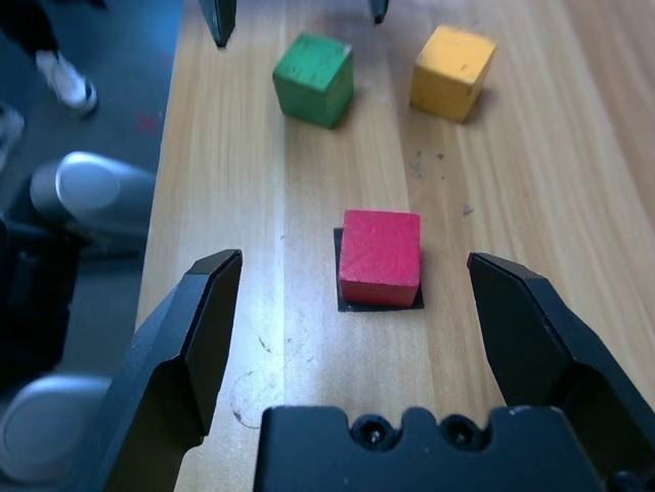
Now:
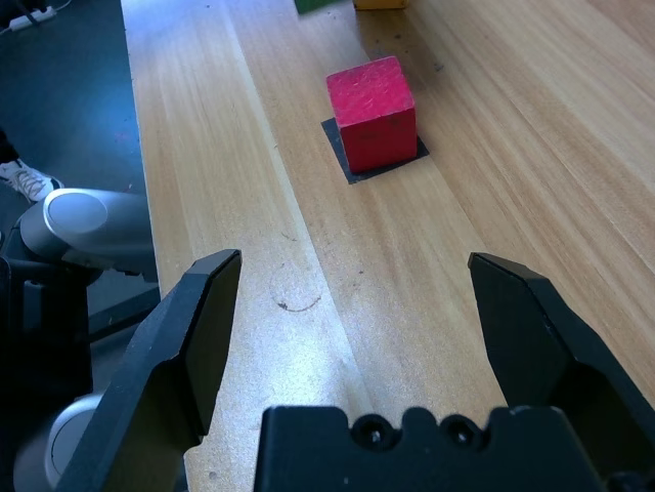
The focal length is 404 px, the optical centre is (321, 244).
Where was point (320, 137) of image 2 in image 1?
[327, 247]
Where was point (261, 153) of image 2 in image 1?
[266, 241]
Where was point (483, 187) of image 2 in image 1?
[461, 371]
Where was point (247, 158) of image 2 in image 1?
[250, 241]
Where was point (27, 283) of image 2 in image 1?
[21, 255]
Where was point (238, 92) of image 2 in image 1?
[265, 157]
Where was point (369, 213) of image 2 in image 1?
[345, 356]
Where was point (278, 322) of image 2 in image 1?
[227, 439]
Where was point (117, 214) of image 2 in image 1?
[127, 193]
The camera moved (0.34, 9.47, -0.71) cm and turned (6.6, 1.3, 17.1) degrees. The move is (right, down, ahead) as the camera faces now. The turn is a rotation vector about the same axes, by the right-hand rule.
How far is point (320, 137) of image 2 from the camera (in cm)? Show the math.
Same point in image 1: (327, 247)
Lens distortion: small
With the camera's turn undone = (327, 247) rotated by (-6.6, -1.3, -17.1) degrees = (326, 293)
Shift in y = 293 - 137 = 156 px
Pixels from centre = 293 - 244 = 49 px
Depth = (focal length * move down - pixels from centre * move ahead) / shift = (404 * 9.47 - 49 * (-0.71)) / 156 = (3825.88 - (-34.79)) / 156 = 3860.67 / 156 = 24.7 cm
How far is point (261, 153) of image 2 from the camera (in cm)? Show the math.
Same point in image 1: (266, 241)
Lens distortion: small
With the camera's turn undone = (266, 241) rotated by (-6.6, -1.3, -17.1) degrees = (265, 305)
Shift in y = 305 - 153 = 152 px
Pixels from centre = 305 - 244 = 61 px
Depth = (focal length * move down - pixels from centre * move ahead) / shift = (404 * 9.47 - 61 * (-0.71)) / 152 = (3825.88 - (-43.31)) / 152 = 3869.19 / 152 = 25.5 cm
